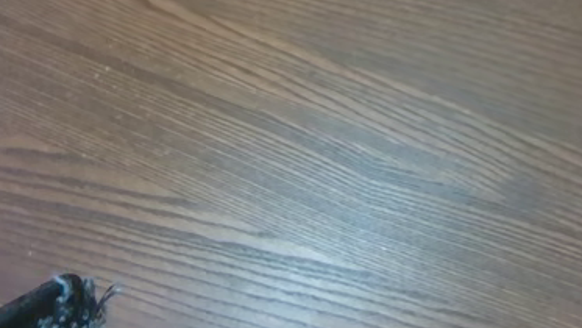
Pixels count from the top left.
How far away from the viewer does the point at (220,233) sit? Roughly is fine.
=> Approx. 17 inches
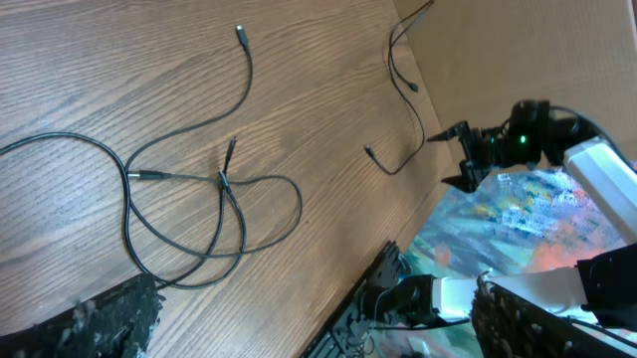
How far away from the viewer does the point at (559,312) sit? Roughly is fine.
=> Approx. 15 inches
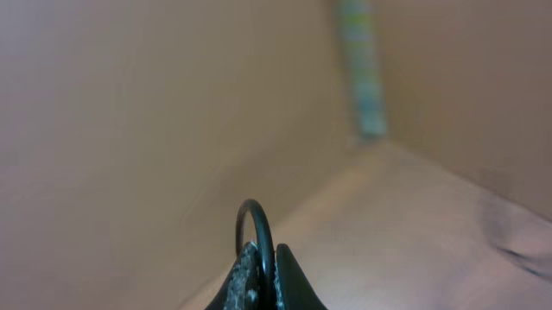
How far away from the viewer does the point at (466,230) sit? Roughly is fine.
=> Approx. 22 inches
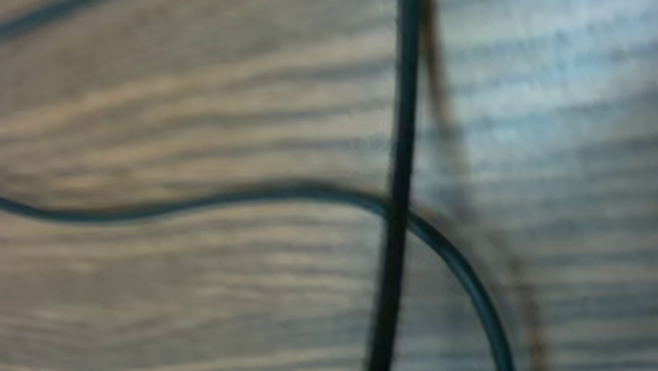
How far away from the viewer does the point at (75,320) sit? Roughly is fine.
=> Approx. 8 inches
